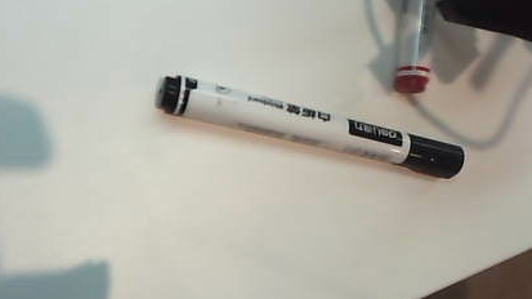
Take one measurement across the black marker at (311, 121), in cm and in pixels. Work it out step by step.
Real size ≈ 1.5 cm
Edges: (306, 143), (314, 109)
Size in the image = √((314 − 306)² + (143 − 109)²) = 35 px
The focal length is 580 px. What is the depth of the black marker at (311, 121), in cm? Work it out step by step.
Distance from the camera = focal length × real size ÷ size in the image = 580 × 1.5 ÷ 35 = 24.9 cm
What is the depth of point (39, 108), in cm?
22.0
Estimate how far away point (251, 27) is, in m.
0.253
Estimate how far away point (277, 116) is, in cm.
24.4
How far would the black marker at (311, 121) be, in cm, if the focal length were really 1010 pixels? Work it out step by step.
Distance from the camera = focal length × real size ÷ size in the image = 1010 × 1.5 ÷ 35 = 43.3 cm
